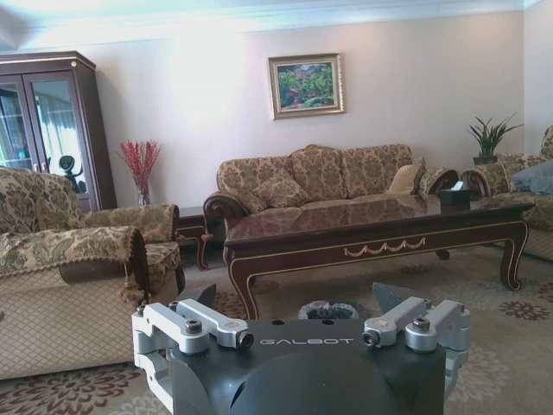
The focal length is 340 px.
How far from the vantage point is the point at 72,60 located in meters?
3.070

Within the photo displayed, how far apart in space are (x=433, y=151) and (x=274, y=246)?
2999 millimetres

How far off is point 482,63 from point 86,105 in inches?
169.28

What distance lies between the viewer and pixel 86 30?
3459 mm

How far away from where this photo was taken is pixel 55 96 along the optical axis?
3.160 metres

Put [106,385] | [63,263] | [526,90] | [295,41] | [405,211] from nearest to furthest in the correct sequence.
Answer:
[63,263], [106,385], [405,211], [295,41], [526,90]

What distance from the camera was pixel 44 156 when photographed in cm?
320.3

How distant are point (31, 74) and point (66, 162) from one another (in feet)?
2.675

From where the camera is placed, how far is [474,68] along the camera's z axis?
390.3 centimetres

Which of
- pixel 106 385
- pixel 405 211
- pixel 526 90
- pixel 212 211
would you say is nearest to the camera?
pixel 106 385

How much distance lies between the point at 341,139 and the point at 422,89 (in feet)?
3.613

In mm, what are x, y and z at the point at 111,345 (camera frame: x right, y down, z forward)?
(-747, 597, 1519)

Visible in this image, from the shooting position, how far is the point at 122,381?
1.486 m

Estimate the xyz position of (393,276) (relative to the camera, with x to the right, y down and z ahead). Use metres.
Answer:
(0.820, 0.454, 2.419)

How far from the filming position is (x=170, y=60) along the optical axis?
357.5 cm

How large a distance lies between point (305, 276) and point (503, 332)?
1333 mm

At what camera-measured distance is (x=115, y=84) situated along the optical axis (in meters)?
3.549

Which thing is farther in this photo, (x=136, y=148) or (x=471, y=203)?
(x=136, y=148)

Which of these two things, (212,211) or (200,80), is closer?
(212,211)

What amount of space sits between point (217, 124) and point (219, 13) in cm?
114.2

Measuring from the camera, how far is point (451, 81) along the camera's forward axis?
3895 mm

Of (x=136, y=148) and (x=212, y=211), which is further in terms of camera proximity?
(x=136, y=148)

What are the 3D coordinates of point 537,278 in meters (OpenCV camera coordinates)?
(1.609, 0.412, 2.096)
